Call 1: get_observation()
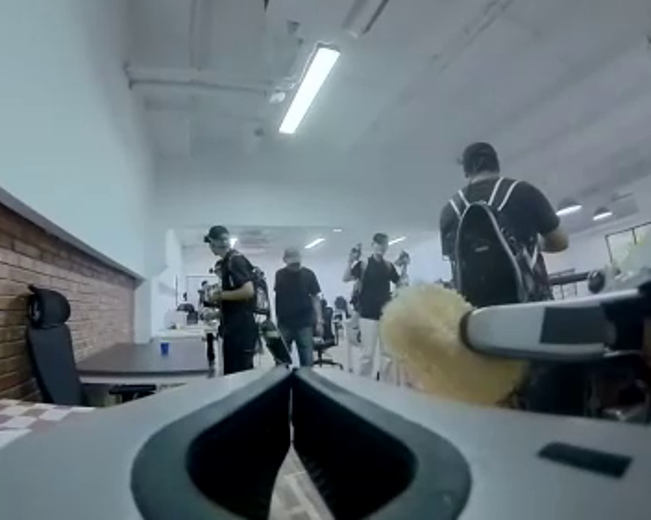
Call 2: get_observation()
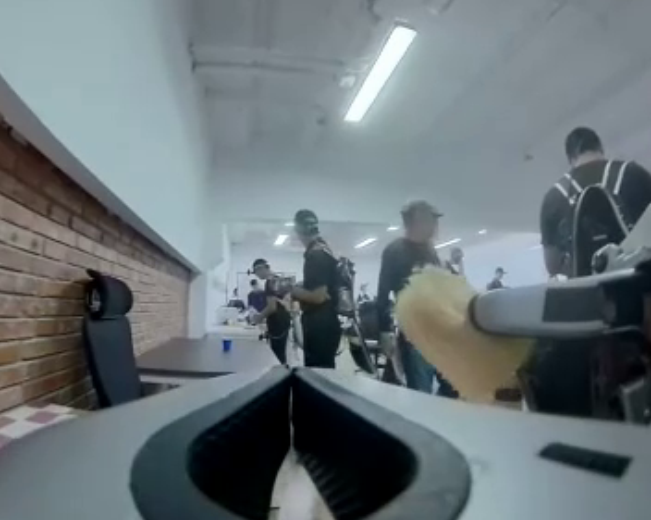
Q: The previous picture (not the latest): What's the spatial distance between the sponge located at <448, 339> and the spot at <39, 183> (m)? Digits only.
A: 1.28
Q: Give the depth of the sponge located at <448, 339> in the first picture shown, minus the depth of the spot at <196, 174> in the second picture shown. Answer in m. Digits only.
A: -2.19
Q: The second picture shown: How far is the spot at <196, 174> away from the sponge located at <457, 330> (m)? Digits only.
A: 2.65
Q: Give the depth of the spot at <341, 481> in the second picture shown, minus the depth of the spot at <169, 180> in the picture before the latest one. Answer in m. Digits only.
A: -3.10
